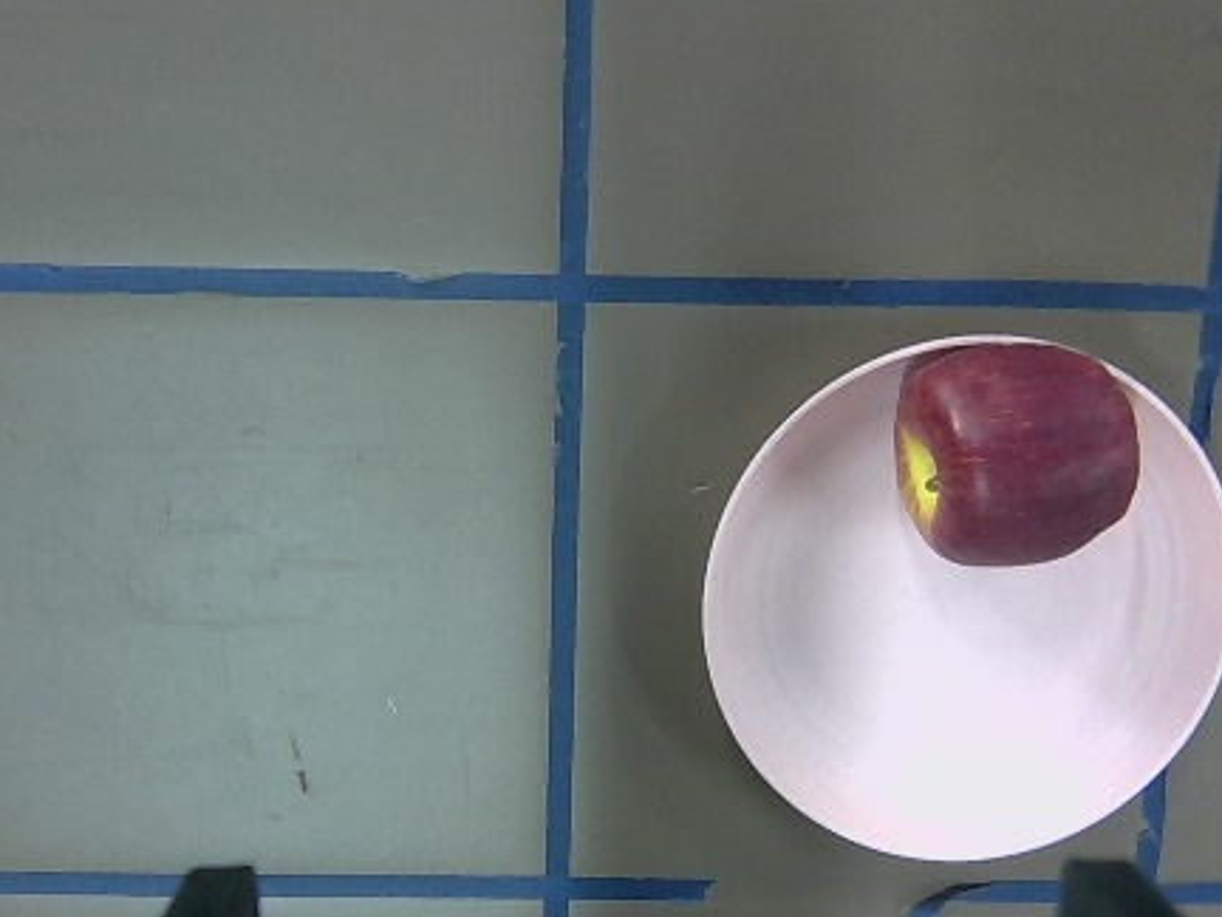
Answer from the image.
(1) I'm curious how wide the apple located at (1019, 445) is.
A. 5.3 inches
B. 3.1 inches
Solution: B
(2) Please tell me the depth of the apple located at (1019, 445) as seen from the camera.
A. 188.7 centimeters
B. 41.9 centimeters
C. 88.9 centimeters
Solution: B
